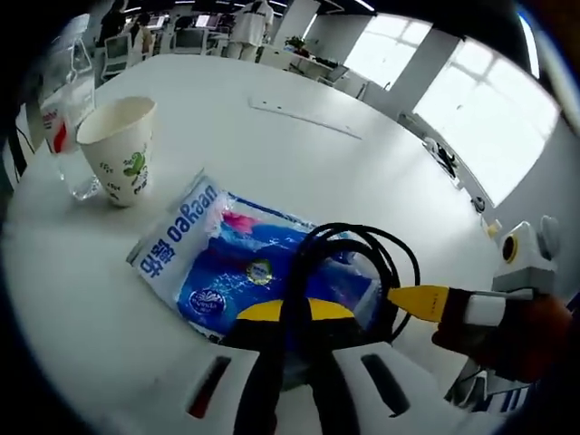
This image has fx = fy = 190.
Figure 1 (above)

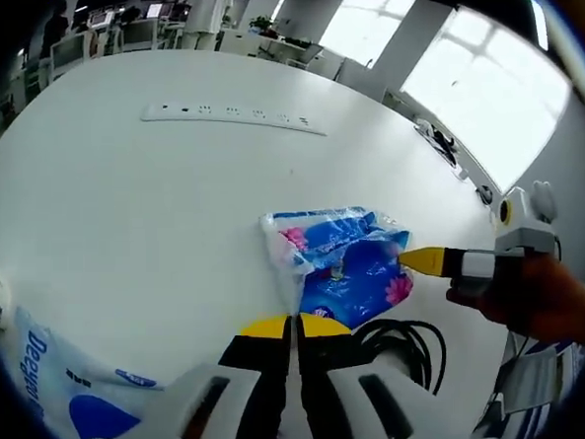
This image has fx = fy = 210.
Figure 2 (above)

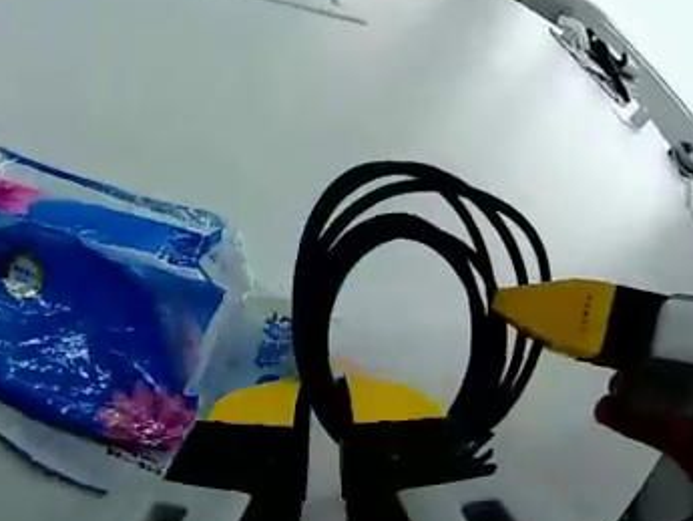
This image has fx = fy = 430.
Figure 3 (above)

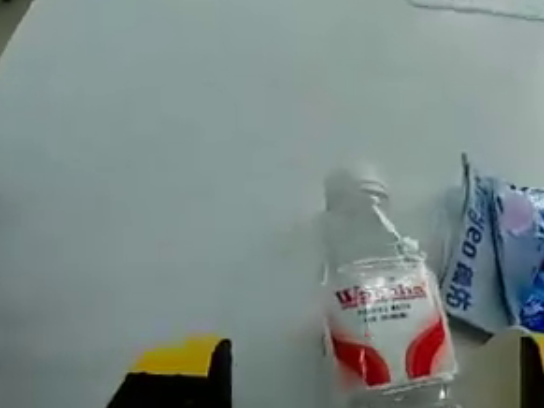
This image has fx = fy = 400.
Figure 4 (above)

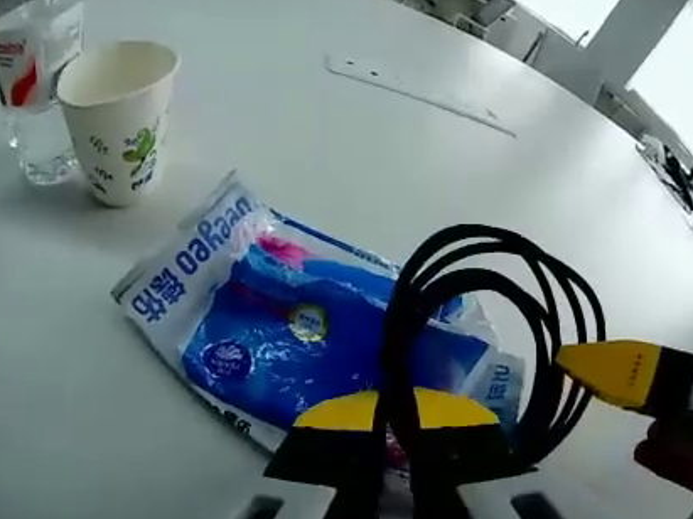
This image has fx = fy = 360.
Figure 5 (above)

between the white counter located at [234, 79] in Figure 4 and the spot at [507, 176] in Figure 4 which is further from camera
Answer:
The white counter located at [234, 79] in Figure 4.
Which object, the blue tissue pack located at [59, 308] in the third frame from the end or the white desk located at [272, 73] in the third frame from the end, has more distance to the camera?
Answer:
The white desk.
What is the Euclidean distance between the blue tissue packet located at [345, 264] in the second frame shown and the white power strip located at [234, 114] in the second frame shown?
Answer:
About 24.9 cm.
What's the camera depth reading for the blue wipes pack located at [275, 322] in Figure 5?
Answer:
About 16.2 cm.
